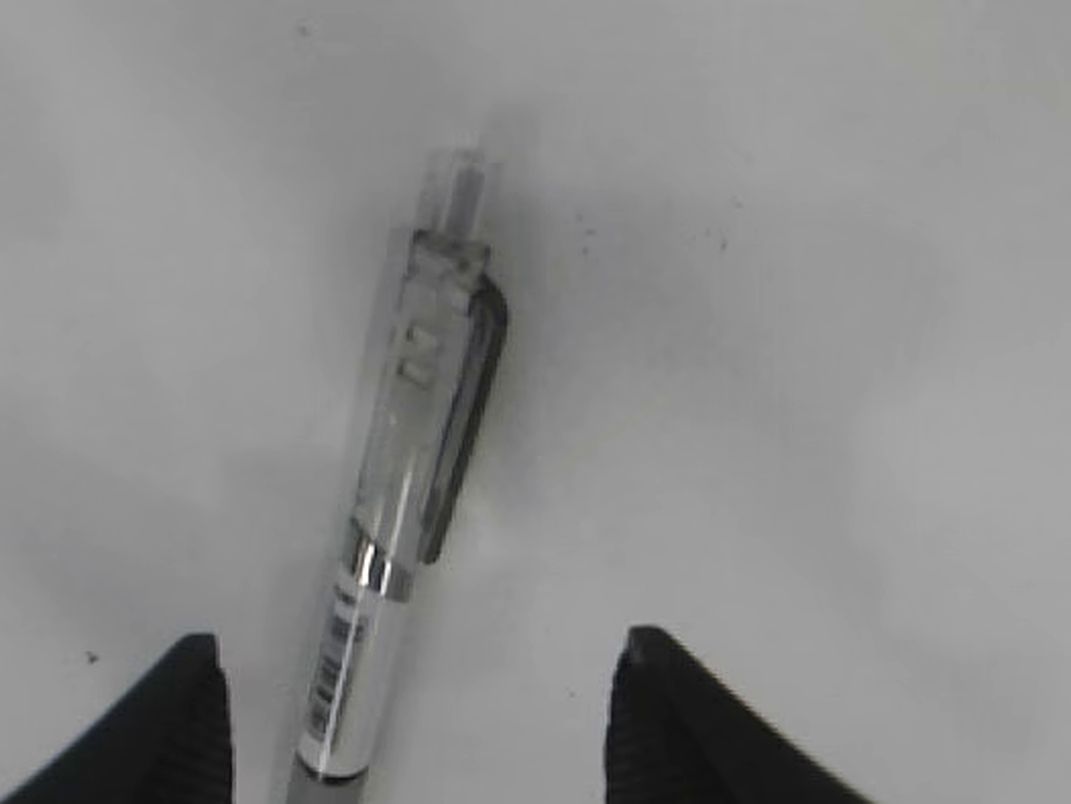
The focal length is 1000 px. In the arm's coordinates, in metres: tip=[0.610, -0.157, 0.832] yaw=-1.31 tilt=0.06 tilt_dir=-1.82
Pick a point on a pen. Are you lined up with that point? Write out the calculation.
Pen: at (448, 314)
Going straight down, the gripper lands at: (400, 541)
Offset right in the image: about 0.007 m
Offset up in the image: about 0.033 m
Image right, in the arm's axes = (cos(yaw), sin(yaw)) = (cos(-1.31), sin(-1.31)) = (0.258, -0.966)
Image up, in the arm's axes = (-sin(yaw), cos(yaw)) = (0.966, 0.258)
Move = offset right * image right + offset up * image up = 0.007 * (0.258, -0.966) + 0.033 * (0.966, 0.258) = (0.034, 0.002) m
Target = tip + move = (0.610, -0.157) + (0.034, 0.002) = (0.644, -0.155) m
Distance to move = sqrt(0.034^2 + 0.002^2) = 0.034 m
Lined up (within 0.02 m)? 0.034 >= 0.02, so no
